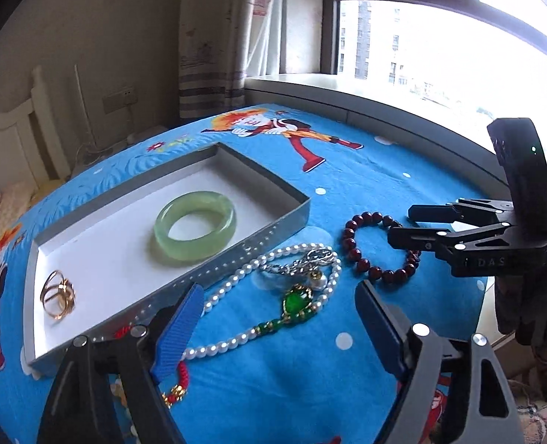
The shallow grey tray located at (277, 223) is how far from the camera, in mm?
178 millimeters

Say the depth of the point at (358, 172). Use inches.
11 inches

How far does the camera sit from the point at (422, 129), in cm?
34 centimeters

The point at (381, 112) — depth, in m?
0.39 meters

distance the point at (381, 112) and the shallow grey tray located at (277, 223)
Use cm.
37 centimeters

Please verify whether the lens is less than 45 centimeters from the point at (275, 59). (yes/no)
no

